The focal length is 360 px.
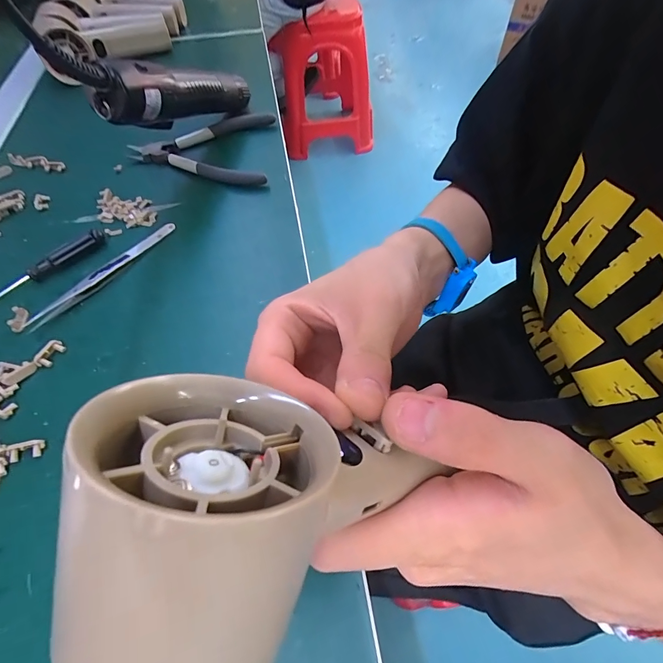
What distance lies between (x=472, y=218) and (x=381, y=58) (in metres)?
2.148

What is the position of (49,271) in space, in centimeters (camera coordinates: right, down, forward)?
(-21.8, -4.7, 27.9)

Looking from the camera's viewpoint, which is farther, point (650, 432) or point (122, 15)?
point (122, 15)

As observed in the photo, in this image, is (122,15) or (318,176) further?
(318,176)

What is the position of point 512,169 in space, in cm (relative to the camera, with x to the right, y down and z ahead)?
(13.4, -11.9, 26.6)

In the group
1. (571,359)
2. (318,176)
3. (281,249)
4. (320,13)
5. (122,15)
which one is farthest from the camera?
(318,176)

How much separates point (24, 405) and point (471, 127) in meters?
0.390

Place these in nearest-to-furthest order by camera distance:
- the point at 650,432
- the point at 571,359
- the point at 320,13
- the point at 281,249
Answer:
the point at 650,432
the point at 571,359
the point at 281,249
the point at 320,13

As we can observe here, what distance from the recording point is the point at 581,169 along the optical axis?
219mm

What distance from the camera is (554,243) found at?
9.83 inches

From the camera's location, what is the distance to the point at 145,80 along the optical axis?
263 millimetres

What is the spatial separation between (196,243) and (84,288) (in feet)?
0.293

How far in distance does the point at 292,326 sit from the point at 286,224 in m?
0.174

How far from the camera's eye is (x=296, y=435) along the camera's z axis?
4.01 inches

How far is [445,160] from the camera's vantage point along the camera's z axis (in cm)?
35.3

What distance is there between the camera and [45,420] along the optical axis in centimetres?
22.0

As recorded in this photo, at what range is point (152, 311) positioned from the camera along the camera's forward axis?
0.264 meters

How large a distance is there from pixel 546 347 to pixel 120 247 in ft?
1.269

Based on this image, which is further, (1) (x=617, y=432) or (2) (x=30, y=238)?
(2) (x=30, y=238)

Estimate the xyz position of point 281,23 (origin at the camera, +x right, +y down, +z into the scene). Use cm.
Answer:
(-16.1, -99.6, 116.6)

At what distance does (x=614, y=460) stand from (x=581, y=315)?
0.398 ft

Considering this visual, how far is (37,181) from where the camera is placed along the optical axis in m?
0.343

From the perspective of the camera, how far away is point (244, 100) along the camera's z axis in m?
0.392
